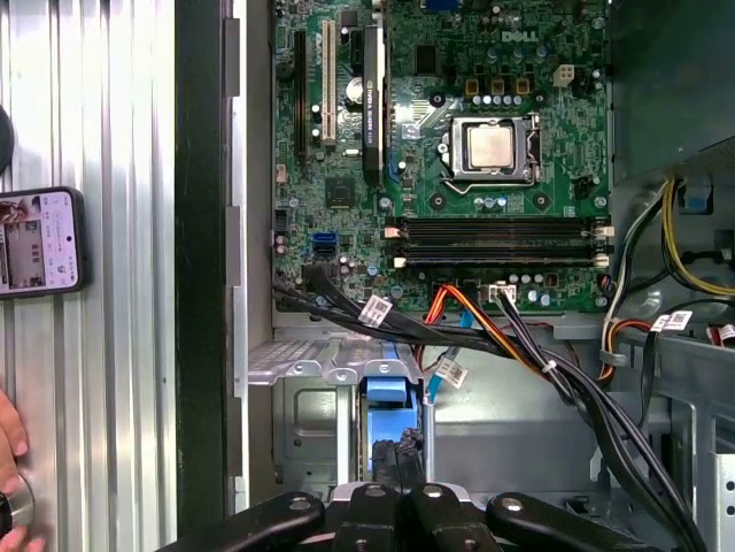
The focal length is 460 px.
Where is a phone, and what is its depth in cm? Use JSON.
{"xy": [41, 221], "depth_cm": 34.0}
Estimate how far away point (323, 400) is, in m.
0.347
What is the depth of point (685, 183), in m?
0.333
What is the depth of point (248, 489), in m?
0.182
